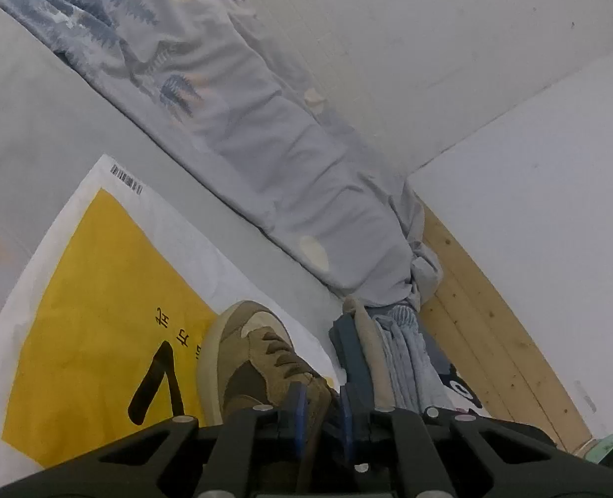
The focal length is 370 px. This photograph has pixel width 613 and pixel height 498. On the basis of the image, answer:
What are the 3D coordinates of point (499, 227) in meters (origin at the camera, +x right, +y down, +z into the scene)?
(0.746, -0.103, 1.312)

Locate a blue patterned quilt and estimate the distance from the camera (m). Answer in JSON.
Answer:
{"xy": [255, 128], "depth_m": 0.755}

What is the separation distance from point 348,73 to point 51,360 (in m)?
1.38

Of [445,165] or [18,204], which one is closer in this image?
[18,204]

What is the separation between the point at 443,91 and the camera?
1451 mm

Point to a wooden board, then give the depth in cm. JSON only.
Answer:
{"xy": [493, 342], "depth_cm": 106.3}

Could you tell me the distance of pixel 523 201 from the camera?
1315 millimetres

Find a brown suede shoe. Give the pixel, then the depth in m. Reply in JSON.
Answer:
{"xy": [255, 352], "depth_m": 0.226}

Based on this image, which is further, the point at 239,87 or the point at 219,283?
the point at 239,87

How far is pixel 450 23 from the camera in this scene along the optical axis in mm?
1233

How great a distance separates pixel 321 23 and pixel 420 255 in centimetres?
87.5

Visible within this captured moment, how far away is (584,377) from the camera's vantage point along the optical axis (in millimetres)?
878

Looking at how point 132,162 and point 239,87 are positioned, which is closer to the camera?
point 132,162

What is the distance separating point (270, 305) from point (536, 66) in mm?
1881

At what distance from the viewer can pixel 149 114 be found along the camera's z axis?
0.48 metres

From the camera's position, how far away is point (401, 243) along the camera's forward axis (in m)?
1.07

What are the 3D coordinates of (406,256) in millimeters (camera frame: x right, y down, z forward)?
(295, 19, 1074)

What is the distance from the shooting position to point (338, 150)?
100.6 centimetres

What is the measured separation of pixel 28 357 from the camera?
112mm

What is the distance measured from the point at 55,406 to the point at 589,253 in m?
1.48
